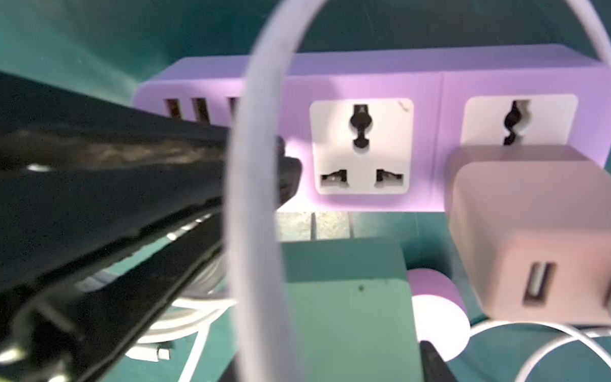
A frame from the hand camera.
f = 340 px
Operator: Work out how far the prongs at [330, 225] is from the camera's viewpoint. A rough figure will do.
Robot: Maybe 0.17 m.
Operator: Figure out whether the headset at [434, 303] or the free socket at [360, 143] is nearer the camera.
Robot: The free socket, it seems.
Operator: Estimate depth: the spot at [177, 201]. A rough figure will do.
Robot: I'd say 0.08 m.
Operator: How far from the camera would you say the strip at [368, 80] is? A rough figure will do.
Robot: Roughly 0.10 m from the viewpoint.
Operator: Depth of the spot at [322, 150] from the viewer? A rough figure will do.
Robot: Maybe 0.11 m.
Operator: Looking at this photo, is the spot at [170, 81] farther from the camera than the spot at [356, 215]? Write 1 for yes and 0 for no.
Robot: 0
